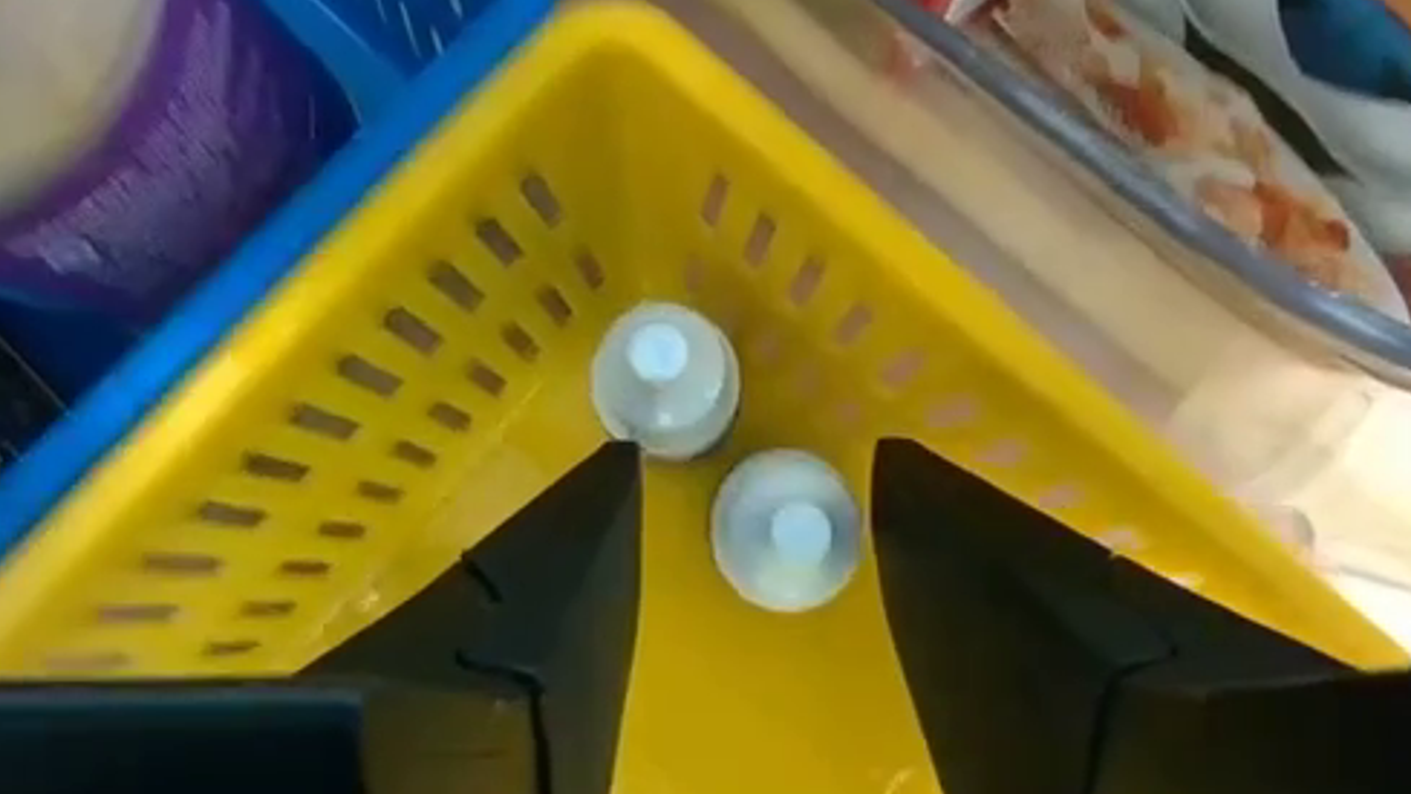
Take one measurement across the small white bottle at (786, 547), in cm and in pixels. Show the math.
Physical size: about 1.8 cm
Endpoints: (786, 451), (786, 610)
Apparent size = 610 - 451 = 159 px
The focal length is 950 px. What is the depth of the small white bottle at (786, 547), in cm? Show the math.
Distance = focal length * physical size / apparent size = 950 * 1.8 / 159 = 10.8 cm
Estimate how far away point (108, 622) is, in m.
0.09
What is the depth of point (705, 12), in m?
0.15
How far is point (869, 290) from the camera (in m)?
0.09
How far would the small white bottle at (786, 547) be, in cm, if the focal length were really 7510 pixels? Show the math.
Distance = focal length * physical size / apparent size = 7510 * 1.8 / 159 = 85.0 cm
